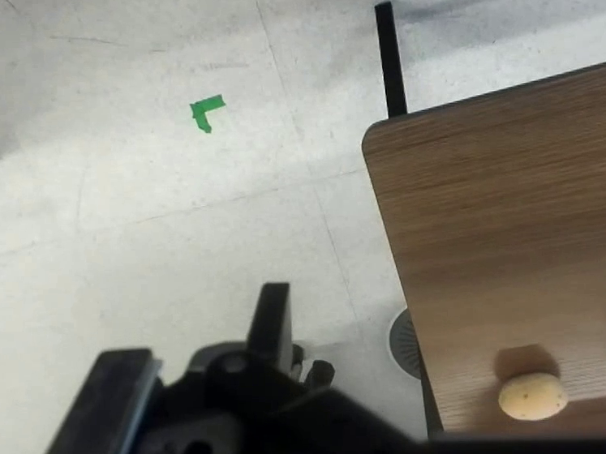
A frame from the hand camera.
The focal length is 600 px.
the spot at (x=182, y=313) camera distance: 147.7 cm
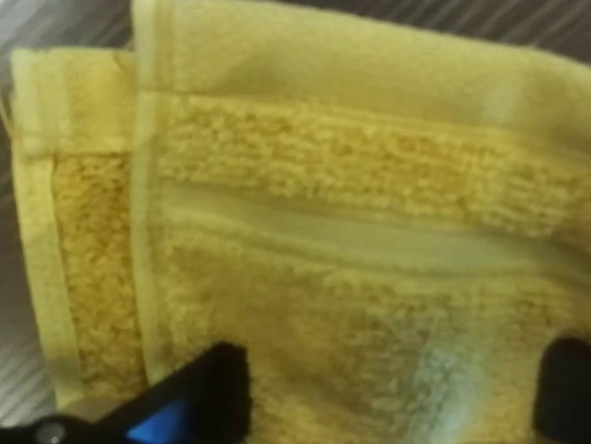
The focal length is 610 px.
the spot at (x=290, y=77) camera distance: 12.6 cm
